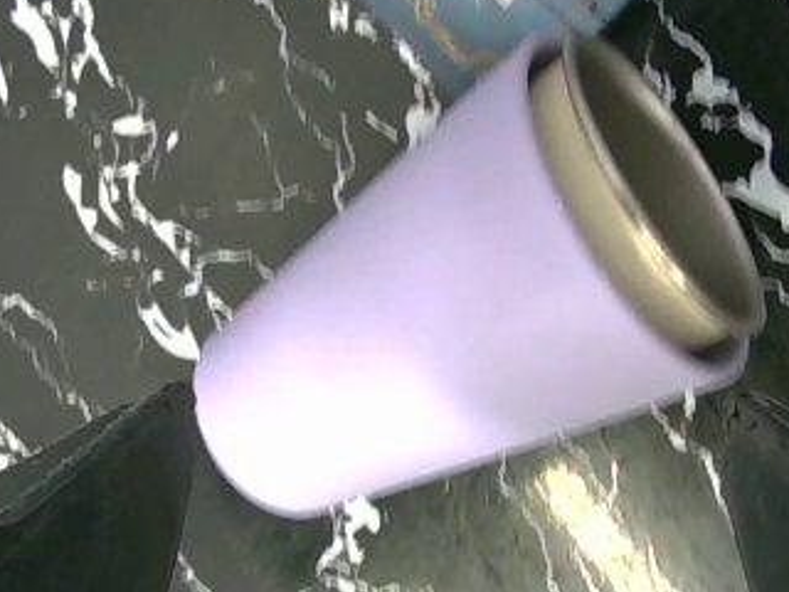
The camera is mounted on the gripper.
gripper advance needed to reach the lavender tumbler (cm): 4.7
